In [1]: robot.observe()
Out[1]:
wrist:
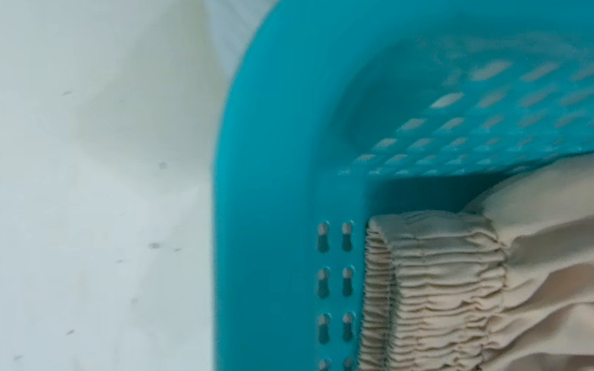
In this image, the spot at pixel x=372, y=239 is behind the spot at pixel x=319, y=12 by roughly ten centimetres.
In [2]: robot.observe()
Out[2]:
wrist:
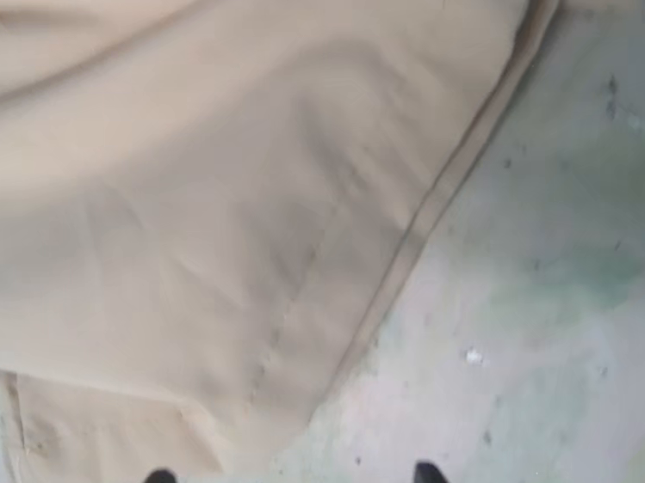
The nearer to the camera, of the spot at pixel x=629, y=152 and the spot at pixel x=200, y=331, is the spot at pixel x=629, y=152.
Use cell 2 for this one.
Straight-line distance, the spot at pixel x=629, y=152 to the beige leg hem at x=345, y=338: ten centimetres.
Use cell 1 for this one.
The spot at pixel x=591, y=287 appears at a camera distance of seventeen centimetres.
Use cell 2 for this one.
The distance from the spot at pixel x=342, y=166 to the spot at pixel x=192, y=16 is seven centimetres.
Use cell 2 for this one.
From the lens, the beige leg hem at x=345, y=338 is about twenty centimetres away.
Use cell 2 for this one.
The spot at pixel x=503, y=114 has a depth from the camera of seventeen centimetres.
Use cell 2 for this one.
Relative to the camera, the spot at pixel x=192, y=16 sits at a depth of nineteen centimetres.
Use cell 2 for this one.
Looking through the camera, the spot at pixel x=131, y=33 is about twenty centimetres away.
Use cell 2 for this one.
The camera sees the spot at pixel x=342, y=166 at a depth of nineteen centimetres.
